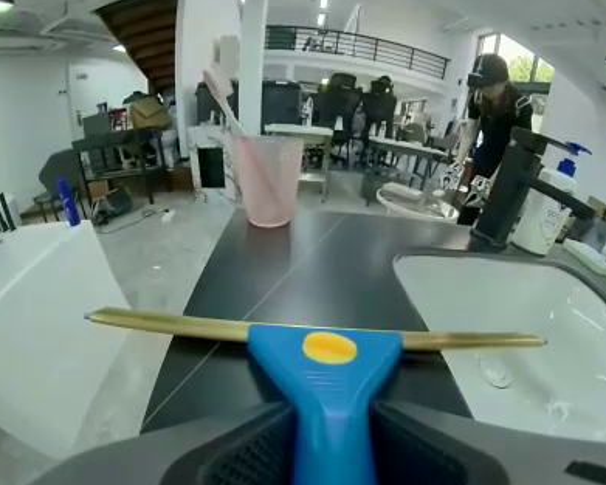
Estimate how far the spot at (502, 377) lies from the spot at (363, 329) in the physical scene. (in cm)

Roughly 12.9 cm

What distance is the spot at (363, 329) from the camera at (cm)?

Roughly 17.9 cm

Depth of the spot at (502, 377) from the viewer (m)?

Roughly 0.132 m

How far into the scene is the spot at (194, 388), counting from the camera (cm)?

Roughly 12.9 cm

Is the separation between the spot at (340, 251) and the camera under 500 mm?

Yes

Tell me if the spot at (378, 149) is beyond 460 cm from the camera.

No

